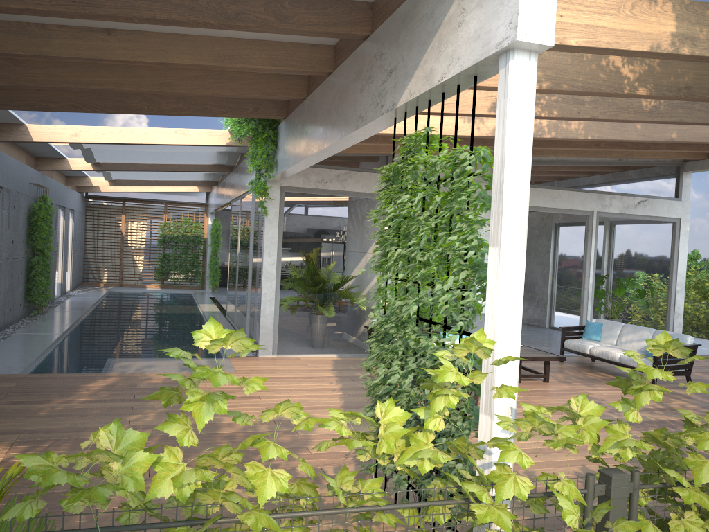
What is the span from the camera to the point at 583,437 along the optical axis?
2.57 m

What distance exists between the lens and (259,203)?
902 cm

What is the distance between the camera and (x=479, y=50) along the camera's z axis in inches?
120

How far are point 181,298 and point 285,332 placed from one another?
10551 mm

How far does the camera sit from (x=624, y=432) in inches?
101

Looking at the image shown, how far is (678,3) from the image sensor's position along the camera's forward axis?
14.3 feet

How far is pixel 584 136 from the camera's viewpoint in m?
8.39

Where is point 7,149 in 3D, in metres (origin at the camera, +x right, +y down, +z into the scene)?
(-6.18, -2.08, 10.95)

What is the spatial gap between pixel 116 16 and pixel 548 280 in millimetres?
8662

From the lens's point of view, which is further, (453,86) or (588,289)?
(588,289)

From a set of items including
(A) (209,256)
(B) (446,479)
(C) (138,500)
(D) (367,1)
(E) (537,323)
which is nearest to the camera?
(C) (138,500)

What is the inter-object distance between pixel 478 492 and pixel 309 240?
25.0 ft

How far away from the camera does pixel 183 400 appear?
2.07 meters

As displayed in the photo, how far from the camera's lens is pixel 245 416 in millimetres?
2191

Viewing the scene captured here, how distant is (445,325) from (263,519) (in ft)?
5.92

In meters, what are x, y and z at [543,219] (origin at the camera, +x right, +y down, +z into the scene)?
(3.36, -0.82, 10.90)

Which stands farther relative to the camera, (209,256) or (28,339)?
(209,256)

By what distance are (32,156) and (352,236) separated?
25.3 ft

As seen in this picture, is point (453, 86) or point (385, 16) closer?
point (453, 86)

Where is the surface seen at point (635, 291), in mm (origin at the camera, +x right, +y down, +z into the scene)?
(5282, 475, 11552)

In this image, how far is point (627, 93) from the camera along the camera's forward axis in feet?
18.5

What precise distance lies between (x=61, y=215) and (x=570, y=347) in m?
13.6

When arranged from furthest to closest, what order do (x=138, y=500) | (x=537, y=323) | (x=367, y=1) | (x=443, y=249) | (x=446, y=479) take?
1. (x=537, y=323)
2. (x=367, y=1)
3. (x=443, y=249)
4. (x=446, y=479)
5. (x=138, y=500)
